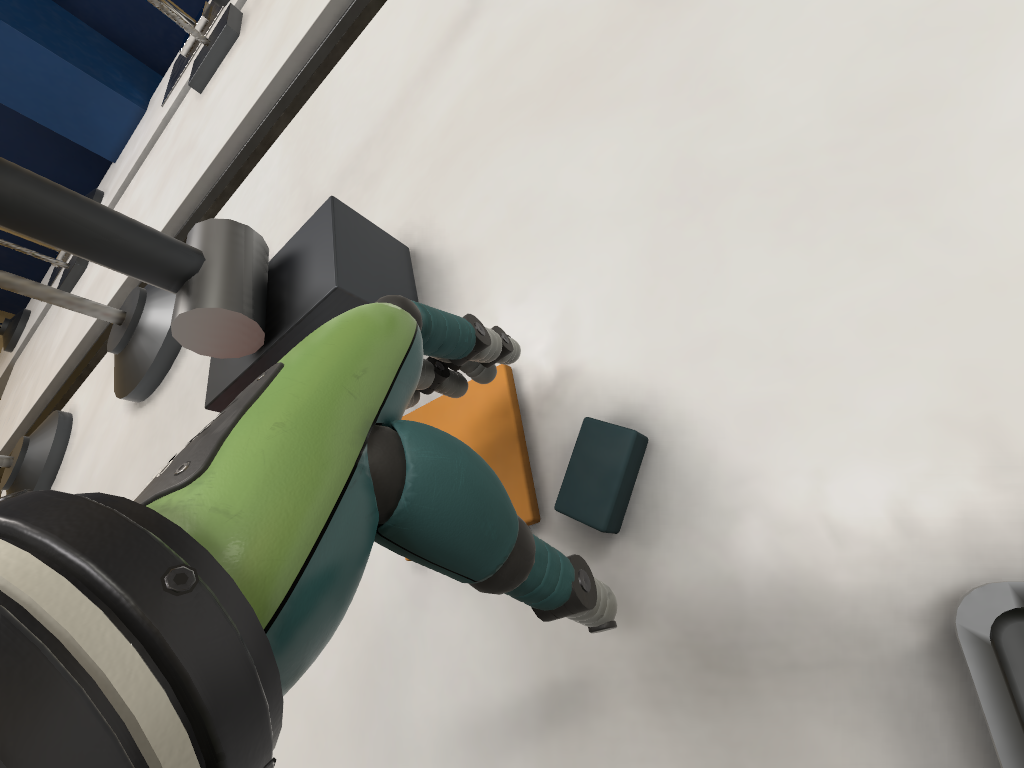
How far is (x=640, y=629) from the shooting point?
20.3 cm

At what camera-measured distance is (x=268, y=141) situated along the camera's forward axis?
112.0cm

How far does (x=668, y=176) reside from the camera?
266 mm

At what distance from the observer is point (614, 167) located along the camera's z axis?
0.293 metres

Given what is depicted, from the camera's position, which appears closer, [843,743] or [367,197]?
[843,743]

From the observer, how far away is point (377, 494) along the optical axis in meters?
0.093

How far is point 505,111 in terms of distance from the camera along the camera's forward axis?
38.4 cm

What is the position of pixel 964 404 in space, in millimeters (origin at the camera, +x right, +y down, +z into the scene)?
(161, 7, 162)

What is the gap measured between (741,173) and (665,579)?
20.9 cm

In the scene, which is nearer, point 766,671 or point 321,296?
point 766,671

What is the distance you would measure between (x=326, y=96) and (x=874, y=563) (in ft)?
2.660

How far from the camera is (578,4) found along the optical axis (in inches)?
14.49

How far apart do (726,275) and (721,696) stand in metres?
0.186

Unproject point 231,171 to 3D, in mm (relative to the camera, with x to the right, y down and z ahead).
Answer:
(-682, -517, 1101)

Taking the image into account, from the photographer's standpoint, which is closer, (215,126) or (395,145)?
(395,145)

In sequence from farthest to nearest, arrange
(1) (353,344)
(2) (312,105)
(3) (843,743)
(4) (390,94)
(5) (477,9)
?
(2) (312,105)
(4) (390,94)
(5) (477,9)
(3) (843,743)
(1) (353,344)

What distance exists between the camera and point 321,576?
0.243 ft

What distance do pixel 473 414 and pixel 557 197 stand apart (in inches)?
6.39

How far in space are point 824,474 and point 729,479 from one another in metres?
0.035

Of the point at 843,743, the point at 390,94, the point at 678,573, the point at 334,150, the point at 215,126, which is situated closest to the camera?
the point at 843,743

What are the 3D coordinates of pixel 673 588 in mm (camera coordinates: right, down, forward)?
(71, 90, 200)

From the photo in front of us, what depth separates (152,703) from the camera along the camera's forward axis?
4.9 centimetres

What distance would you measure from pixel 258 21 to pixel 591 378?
5.234ft
